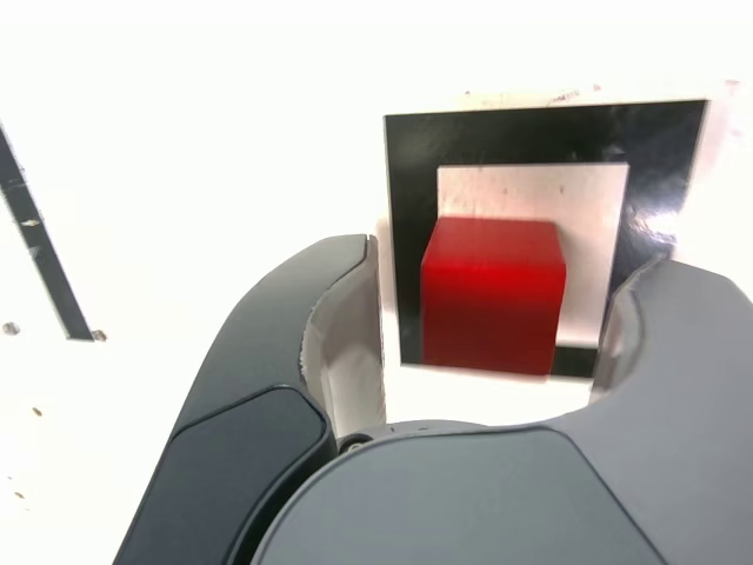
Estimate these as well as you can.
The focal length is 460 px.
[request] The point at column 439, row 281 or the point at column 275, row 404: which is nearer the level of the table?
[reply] point at column 439, row 281
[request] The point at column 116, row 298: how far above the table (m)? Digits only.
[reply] 0.000
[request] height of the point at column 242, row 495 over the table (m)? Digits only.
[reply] 0.128
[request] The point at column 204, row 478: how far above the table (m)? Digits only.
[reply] 0.127
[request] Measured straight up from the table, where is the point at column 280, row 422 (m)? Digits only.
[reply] 0.116
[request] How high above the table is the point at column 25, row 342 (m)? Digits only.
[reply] 0.000
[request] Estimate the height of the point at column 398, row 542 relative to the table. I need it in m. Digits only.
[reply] 0.132
